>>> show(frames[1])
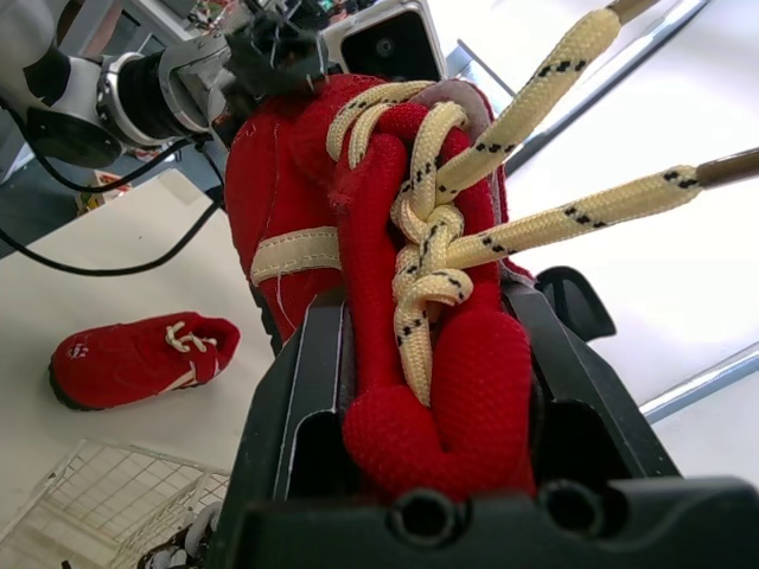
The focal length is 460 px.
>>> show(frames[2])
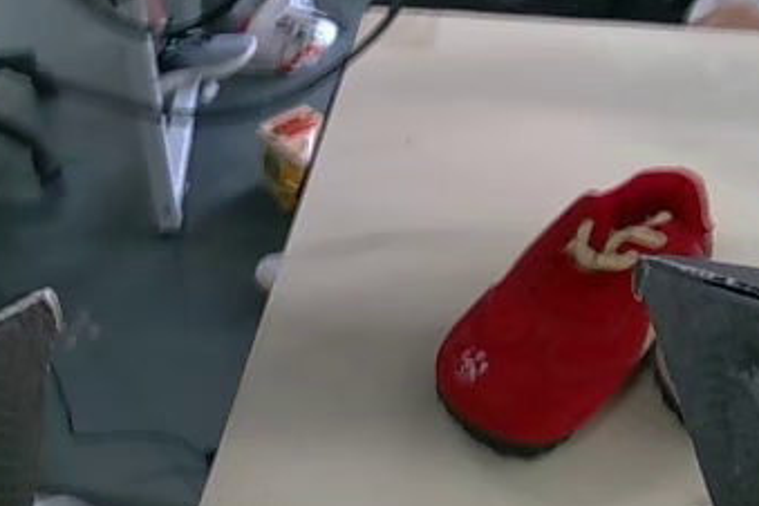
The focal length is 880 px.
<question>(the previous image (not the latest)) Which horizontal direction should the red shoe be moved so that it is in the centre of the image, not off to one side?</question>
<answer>Right.</answer>
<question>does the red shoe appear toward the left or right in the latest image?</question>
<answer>Right.</answer>
